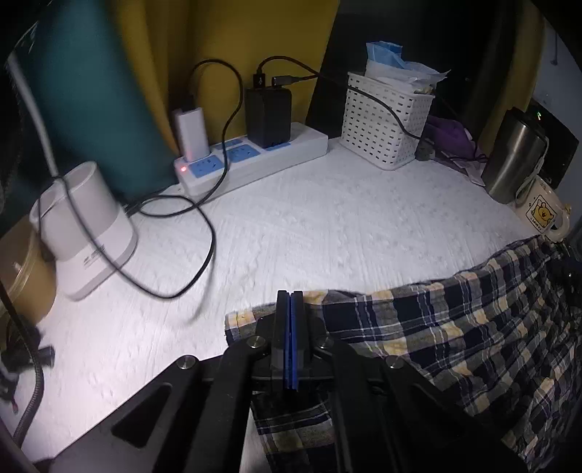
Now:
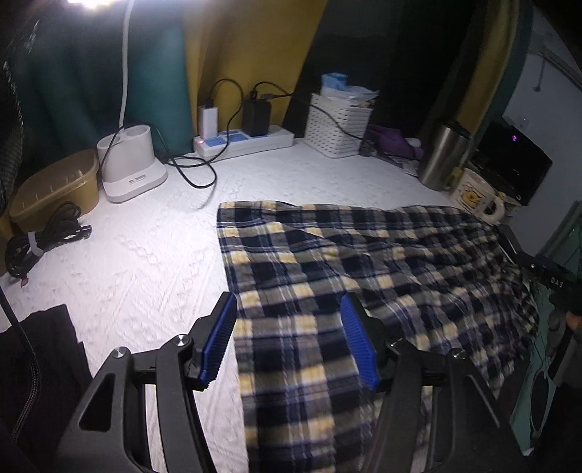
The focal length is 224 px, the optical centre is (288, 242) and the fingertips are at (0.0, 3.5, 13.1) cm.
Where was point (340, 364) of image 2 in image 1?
out of view
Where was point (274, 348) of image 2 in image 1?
out of view
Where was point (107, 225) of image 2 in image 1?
[69, 346]
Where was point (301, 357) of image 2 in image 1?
out of view
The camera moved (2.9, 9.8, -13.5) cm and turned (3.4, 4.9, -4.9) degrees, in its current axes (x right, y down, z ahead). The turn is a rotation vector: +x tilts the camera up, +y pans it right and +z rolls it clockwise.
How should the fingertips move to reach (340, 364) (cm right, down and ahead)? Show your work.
Match in image 1: out of view, so can't triangulate
Depth by eye: about 13.9 cm
Right of the camera: about 3.7 cm
Down from the camera: about 8.6 cm
Offset = (right, down, depth) - fingertips = (3.7, 8.6, 13.9) - (0.0, 3.5, 13.1) = (3.7, 5.1, 0.8) cm
Between the fingers? no
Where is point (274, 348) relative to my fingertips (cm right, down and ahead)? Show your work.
Match in image 1: out of view, so can't triangulate
Depth by eye: about 14.9 cm
Right of the camera: about -1.0 cm
Down from the camera: about 7.7 cm
Offset = (right, down, depth) - fingertips = (-1.0, 7.7, 14.9) - (0.0, 3.5, 13.1) = (-1.0, 4.2, 1.8) cm
Between the fingers? no
